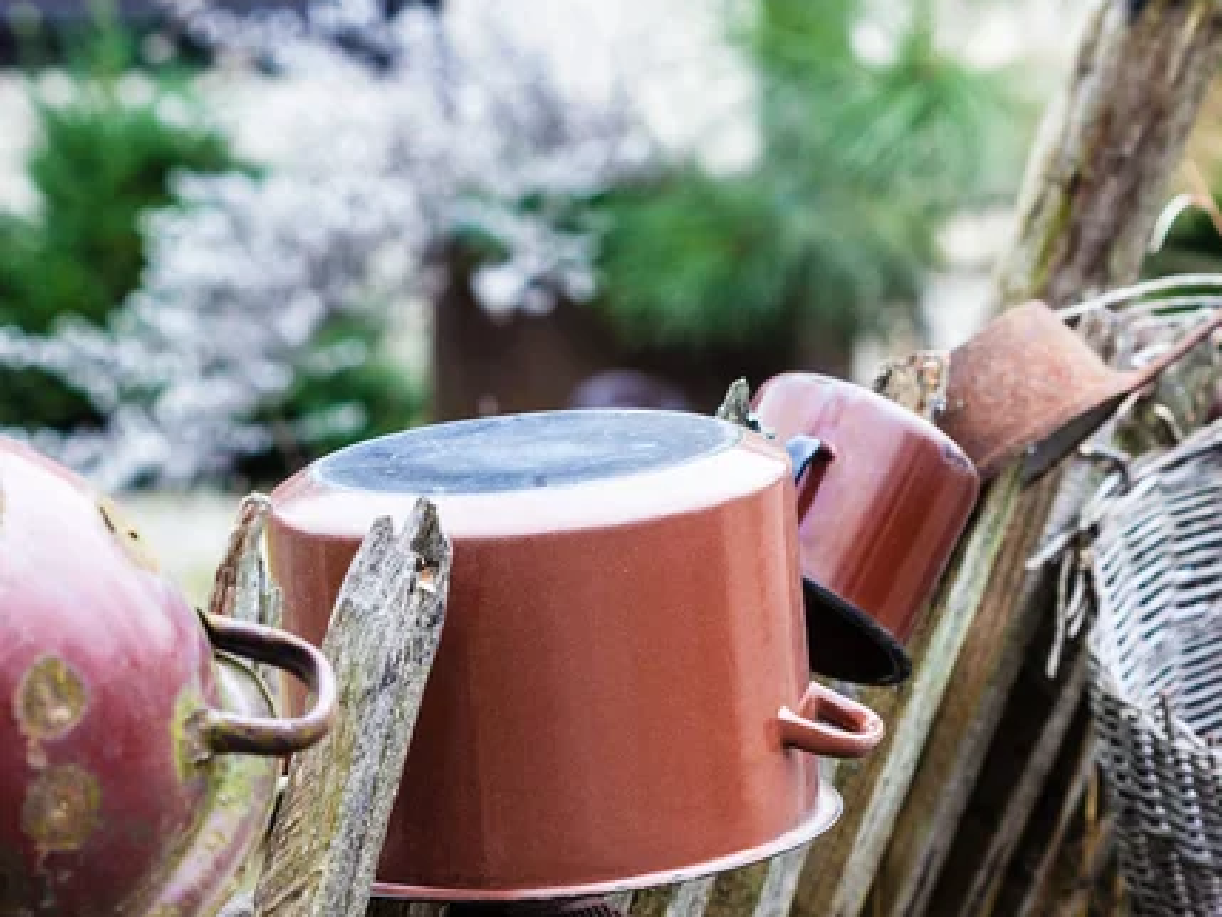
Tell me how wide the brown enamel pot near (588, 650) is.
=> 0.25m
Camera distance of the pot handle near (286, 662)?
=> 1.33m
